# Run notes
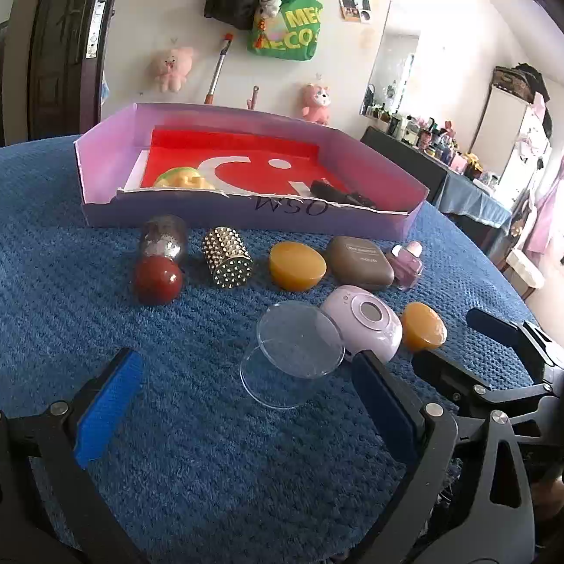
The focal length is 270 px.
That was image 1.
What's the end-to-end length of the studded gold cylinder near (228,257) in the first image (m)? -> I make the studded gold cylinder near (228,257) in the first image about 0.039 meters.
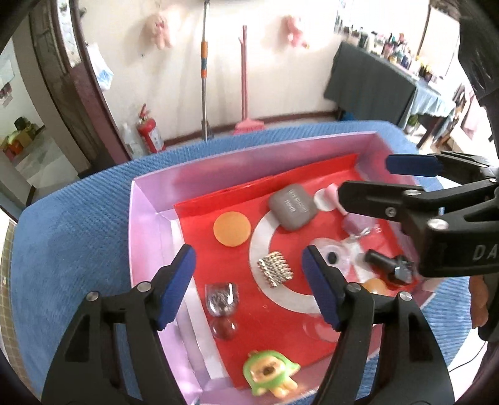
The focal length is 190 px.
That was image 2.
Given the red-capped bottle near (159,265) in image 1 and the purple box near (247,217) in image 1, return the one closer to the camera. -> The red-capped bottle is the nearer one.
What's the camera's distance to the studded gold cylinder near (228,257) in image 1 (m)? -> The studded gold cylinder near (228,257) in image 1 sits about 0.149 meters away.
